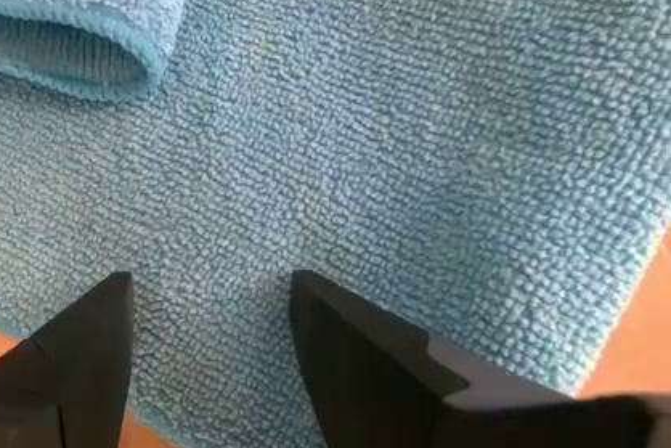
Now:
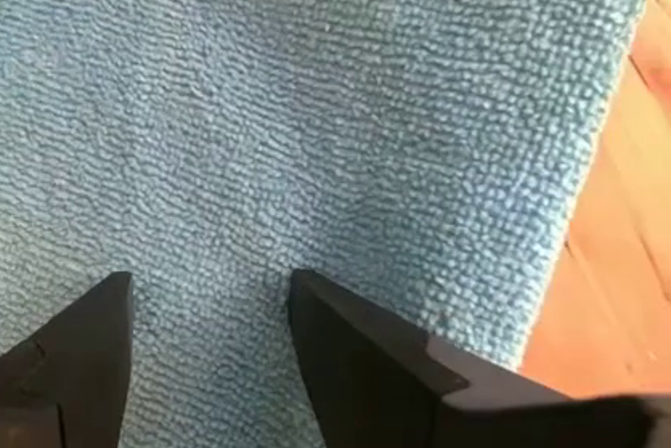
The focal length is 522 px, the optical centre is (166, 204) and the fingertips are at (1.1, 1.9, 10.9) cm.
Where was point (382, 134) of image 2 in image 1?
[478, 122]
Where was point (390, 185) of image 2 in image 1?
[481, 172]
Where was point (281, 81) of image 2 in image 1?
[374, 65]
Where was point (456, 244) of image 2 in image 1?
[549, 236]
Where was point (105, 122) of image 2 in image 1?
[186, 92]
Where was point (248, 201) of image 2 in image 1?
[326, 179]
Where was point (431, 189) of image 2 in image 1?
[526, 179]
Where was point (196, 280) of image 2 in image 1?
[261, 253]
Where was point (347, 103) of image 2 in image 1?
[445, 91]
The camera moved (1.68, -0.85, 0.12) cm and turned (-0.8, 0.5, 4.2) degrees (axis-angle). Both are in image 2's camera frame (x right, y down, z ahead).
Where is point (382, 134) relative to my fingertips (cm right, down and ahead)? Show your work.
Same point in image 1: (478, 122)
Lens distortion: small
With the camera's turn undone = (478, 122) rotated by (0.8, -0.5, -4.2) degrees = (466, 93)
Shift in x = 466 - 382 = 84 px
Pixels from centre = 466 - 166 = 300 px
Depth = (focal length * move right - pixels from centre * move ahead) / shift = (522 * 1.68 - 300 * 0.12) / 84 = (876.96 - 36) / 84 = 840.96 / 84 = 10.0 cm
Right of the camera = (x - centre x) * depth / focal length = (382 - 166) * 10.0 / 522 = 4.1 cm
Down from the camera = (y - centre y) * depth / focal length = (134 - 204) * 10.0 / 522 = -1.3 cm
From the fingertips = (right, down, depth) - fingertips = (4.1, -1.3, 10.0) - (1.1, 1.9, 10.9) = (3.0, -3.2, -0.9) cm
Would the fingertips close on that exact spot? no
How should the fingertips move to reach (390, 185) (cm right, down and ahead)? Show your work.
Same point in image 1: (481, 172)
Lens distortion: small
With the camera's turn undone = (481, 172) rotated by (0.8, -0.5, -4.2) degrees = (472, 142)
Shift in x = 472 - 390 = 82 px
Pixels from centre = 472 - 166 = 306 px
Depth = (focal length * move right - pixels from centre * move ahead) / shift = (522 * 1.68 - 306 * 0.12) / 82 = (876.96 - 36.72) / 82 = 840.24 / 82 = 10.2 cm
Right of the camera = (x - centre x) * depth / focal length = (390 - 166) * 10.2 / 522 = 4.4 cm
Down from the camera = (y - centre y) * depth / focal length = (185 - 204) * 10.2 / 522 = -0.4 cm
From the fingertips = (right, down, depth) - fingertips = (4.4, -0.4, 10.2) - (1.1, 1.9, 10.9) = (3.3, -2.3, -0.7) cm
Would the fingertips close on that exact spot? no
